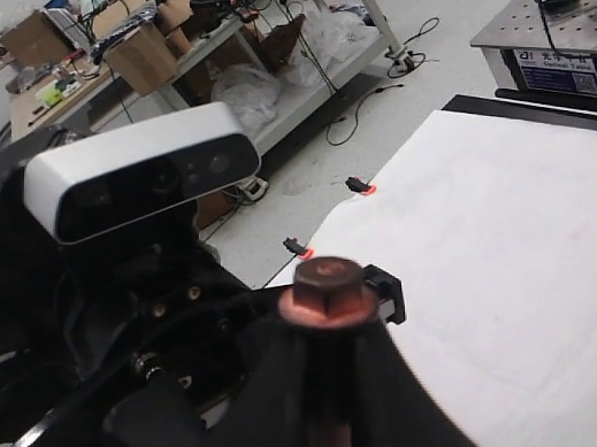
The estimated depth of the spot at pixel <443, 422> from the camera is 8.0 centimeters.
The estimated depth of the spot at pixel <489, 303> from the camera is 50.5 centimeters.
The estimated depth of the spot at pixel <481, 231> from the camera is 56.4 centimeters.
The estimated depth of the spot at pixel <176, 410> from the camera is 14.7 centimeters.
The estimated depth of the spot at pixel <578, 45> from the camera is 58.8 centimeters.
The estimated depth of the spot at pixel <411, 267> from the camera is 58.8 centimeters.
